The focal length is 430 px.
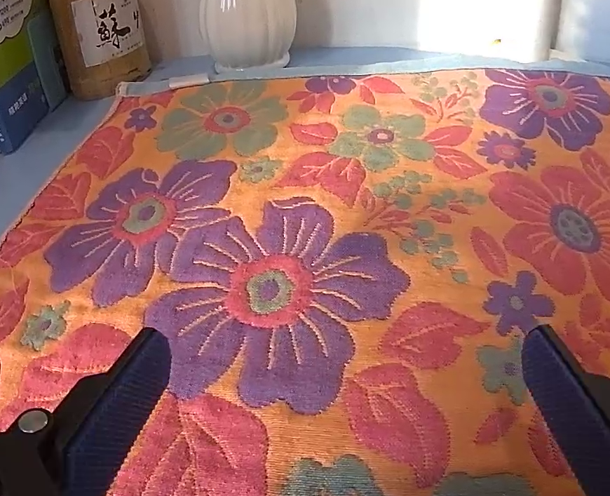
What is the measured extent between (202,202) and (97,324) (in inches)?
3.51

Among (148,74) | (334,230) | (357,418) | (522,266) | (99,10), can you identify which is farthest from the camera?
(148,74)

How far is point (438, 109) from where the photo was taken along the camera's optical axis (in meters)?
0.288

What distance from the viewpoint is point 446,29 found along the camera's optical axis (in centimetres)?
39.2

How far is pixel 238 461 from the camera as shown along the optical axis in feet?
0.435

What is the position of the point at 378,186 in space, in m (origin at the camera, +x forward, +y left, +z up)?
(0.231, -0.040, 0.033)

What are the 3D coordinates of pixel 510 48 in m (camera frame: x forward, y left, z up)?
(0.337, -0.188, 0.182)

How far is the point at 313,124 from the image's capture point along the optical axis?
284 millimetres

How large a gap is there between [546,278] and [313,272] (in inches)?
4.22

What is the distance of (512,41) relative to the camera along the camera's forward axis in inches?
13.06

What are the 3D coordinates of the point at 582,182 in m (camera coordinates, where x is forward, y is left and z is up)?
(0.221, -0.167, 0.037)

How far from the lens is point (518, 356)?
151 millimetres

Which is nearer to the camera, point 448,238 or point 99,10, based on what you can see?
point 448,238

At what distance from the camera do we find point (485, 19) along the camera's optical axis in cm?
37.5

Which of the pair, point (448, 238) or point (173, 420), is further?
point (448, 238)

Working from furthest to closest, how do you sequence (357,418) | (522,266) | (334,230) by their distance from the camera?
(334,230)
(522,266)
(357,418)

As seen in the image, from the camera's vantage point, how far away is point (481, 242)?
19.6 centimetres

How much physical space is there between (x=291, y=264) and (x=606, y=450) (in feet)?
0.502

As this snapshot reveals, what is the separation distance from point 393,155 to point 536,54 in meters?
0.212

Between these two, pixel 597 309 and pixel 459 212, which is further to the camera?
pixel 459 212

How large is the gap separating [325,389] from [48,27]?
0.422 meters

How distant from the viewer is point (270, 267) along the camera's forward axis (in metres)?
0.196

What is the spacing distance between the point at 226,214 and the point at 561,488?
196 mm
